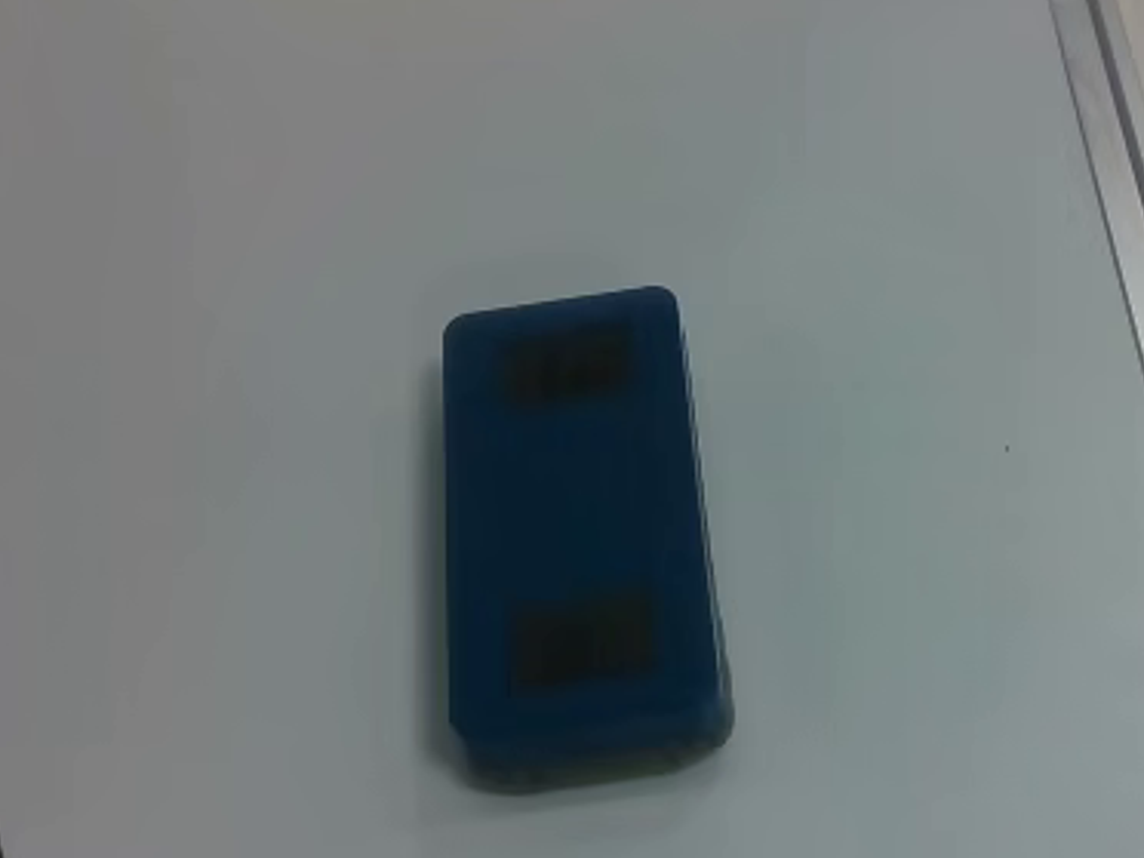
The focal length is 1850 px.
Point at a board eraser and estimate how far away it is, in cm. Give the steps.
Pixel: (588, 671)
Edges: (448, 557), (704, 524)
Size in the image = √((704 − 448)² + (557 − 524)²) = 258 px
Actual size ≈ 5.5 cm
Distance from the camera = focal length × actual size / size in the image = 1850 × 5.5 / 258 = 39.4 cm
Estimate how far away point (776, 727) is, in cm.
39.3
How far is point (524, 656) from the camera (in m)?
0.381
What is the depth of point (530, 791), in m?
0.388
